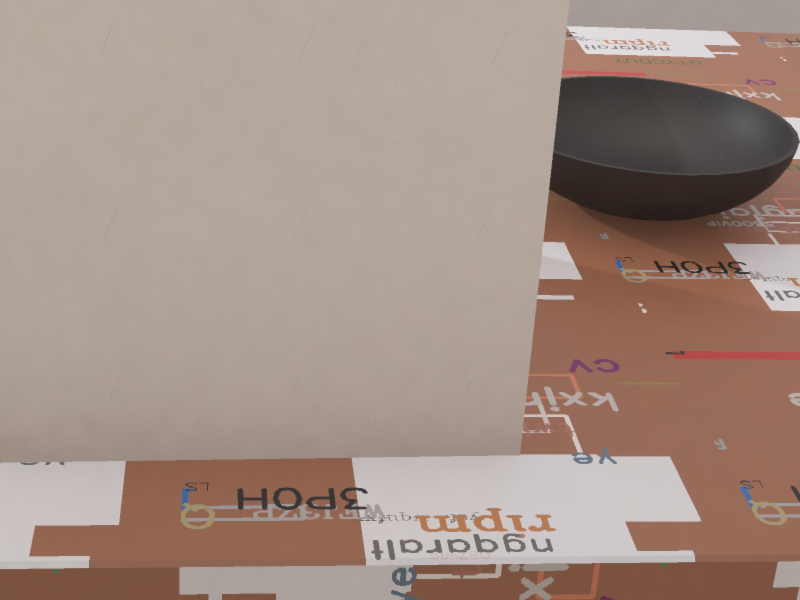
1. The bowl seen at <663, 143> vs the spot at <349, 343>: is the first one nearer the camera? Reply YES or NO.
NO.
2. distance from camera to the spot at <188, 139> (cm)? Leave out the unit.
60
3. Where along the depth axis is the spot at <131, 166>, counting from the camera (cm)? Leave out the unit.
60
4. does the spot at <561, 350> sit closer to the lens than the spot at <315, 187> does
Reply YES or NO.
NO.
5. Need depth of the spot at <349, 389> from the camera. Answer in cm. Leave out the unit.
66
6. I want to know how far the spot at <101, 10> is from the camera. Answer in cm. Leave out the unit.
58
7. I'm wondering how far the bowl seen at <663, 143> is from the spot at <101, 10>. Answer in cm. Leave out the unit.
54
